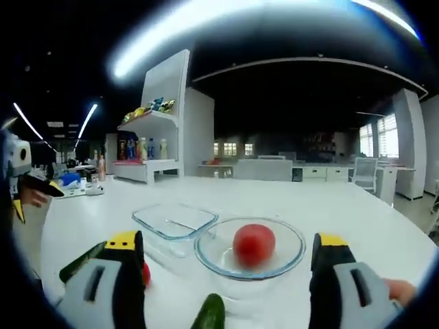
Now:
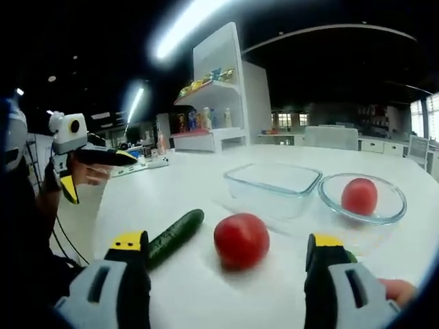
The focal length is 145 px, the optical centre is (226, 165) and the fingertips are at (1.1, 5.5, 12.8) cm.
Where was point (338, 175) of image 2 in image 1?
[233, 220]
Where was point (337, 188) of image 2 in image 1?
[230, 232]
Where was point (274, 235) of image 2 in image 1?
[161, 271]
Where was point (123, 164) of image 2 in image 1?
[55, 195]
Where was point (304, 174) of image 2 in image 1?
[203, 216]
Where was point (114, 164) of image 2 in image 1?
[49, 193]
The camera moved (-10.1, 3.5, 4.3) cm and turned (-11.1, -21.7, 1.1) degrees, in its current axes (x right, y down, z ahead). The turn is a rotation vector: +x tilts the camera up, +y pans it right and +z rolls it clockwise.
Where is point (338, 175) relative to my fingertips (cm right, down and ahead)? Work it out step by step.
Match in image 1: (233, 220)
Lens distortion: too large to triangulate
Estimated depth: about 21.8 cm
Right of the camera: about 21.6 cm
Down from the camera: about 2.1 cm
Offset = (right, down, depth) - fingertips = (21.6, 2.1, 21.8) - (1.1, 5.5, 12.8) = (20.5, -3.4, 9.0) cm
Would the fingertips close on that exact spot? no
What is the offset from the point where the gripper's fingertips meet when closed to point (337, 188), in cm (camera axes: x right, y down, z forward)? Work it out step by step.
Match in image 1: (230, 232)
Lens distortion: too large to triangulate
Estimated depth: about 20.7 cm
Right of the camera: about 20.3 cm
Down from the camera: about 4.3 cm
Offset = (right, down, depth) - fingertips = (20.3, 4.3, 20.7) - (1.1, 5.5, 12.8) = (19.2, -1.2, 7.9) cm
Would the fingertips close on that exact spot? no
